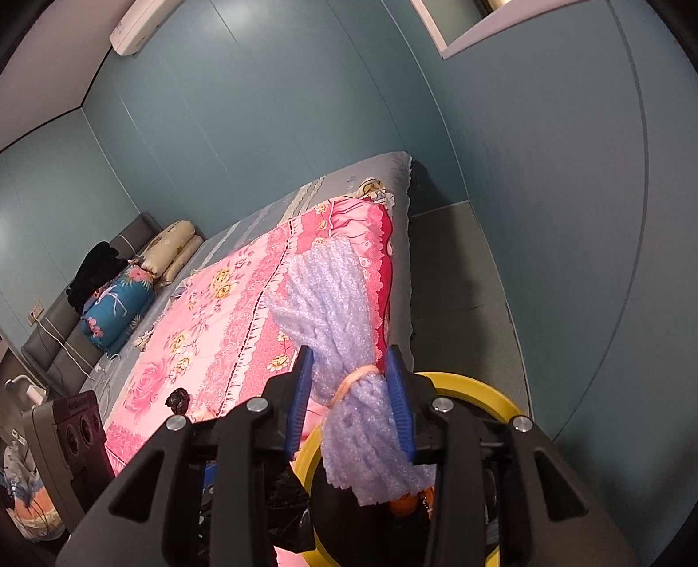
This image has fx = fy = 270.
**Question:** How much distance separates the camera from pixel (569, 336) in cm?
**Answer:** Looks like 29 cm.

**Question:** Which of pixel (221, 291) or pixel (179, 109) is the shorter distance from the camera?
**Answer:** Going with pixel (221, 291).

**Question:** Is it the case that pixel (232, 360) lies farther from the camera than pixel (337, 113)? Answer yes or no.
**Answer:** No.

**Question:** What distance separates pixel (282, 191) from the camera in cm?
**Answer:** The depth is 178 cm.

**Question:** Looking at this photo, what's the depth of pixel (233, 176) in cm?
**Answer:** About 175 cm.

